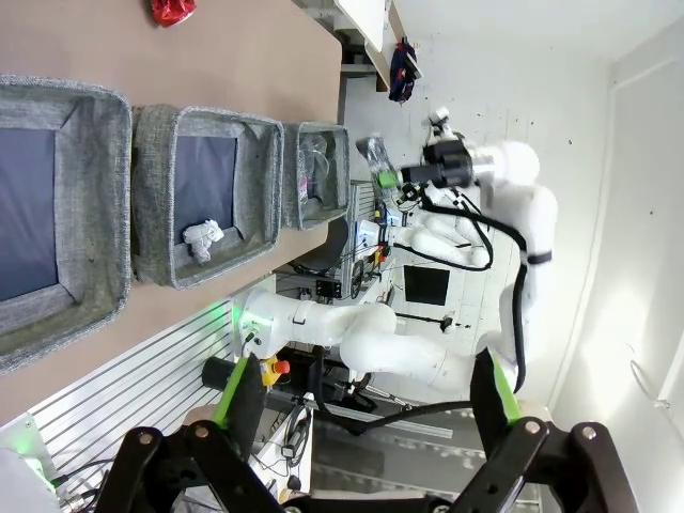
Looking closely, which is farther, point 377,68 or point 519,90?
point 519,90

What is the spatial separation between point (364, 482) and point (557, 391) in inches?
85.40

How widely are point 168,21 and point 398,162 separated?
3287 millimetres

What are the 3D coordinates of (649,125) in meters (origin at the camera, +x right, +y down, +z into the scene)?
(2.179, -0.983, 2.060)

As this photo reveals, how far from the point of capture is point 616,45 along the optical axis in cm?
222.3

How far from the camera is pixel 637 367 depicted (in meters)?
1.962

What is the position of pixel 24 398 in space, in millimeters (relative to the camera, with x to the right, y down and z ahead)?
(-344, 145, 289)

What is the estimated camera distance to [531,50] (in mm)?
2831

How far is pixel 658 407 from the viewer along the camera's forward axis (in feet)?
5.181

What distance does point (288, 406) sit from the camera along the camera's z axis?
122.9cm

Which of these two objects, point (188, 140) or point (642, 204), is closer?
point (188, 140)

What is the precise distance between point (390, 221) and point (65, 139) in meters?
2.062

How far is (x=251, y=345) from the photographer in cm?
101.7

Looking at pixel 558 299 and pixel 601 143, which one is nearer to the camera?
pixel 601 143

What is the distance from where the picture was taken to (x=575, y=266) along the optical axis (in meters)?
3.198

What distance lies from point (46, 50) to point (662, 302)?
8.992 feet

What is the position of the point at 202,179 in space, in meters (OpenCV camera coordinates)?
(-0.221, -0.126, 0.554)

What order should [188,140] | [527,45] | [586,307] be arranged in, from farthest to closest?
[586,307] > [527,45] > [188,140]

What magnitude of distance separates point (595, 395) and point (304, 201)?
299.0 centimetres

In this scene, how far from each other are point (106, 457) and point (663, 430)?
95.63 inches

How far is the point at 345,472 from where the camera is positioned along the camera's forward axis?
3131mm

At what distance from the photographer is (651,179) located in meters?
2.060

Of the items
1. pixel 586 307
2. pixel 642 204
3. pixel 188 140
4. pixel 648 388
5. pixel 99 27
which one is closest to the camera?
pixel 99 27
